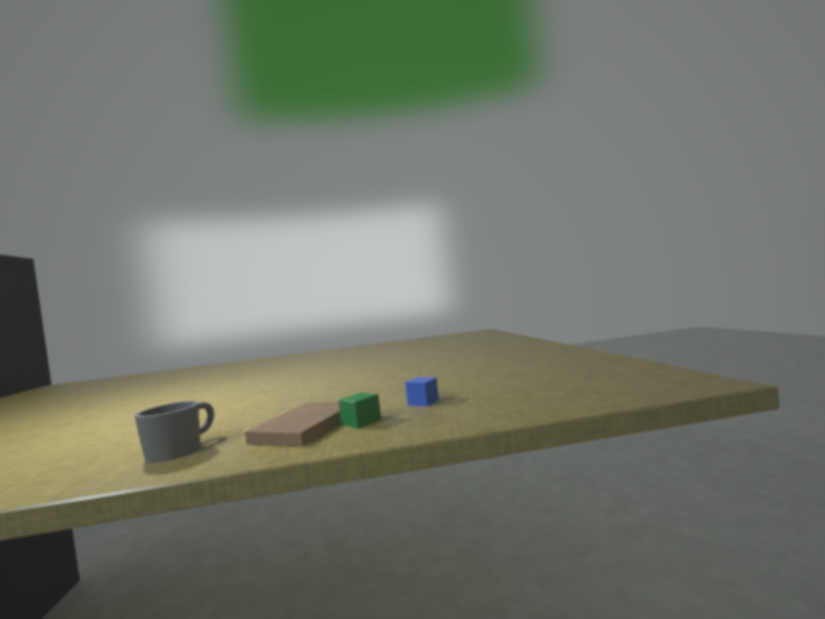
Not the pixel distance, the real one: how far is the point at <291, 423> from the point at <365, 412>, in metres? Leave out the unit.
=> 0.10
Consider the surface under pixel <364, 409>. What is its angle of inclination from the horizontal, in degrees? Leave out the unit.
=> 90
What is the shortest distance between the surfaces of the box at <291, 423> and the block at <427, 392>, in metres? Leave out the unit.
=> 0.08
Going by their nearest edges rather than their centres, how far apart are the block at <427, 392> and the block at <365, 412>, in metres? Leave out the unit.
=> 0.07
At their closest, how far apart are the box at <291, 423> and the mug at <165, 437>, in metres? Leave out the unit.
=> 0.06
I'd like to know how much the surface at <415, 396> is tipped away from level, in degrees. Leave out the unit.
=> 90
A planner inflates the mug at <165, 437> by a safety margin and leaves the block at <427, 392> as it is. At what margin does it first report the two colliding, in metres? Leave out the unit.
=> 0.28
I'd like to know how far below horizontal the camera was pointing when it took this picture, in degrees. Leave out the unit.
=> 2
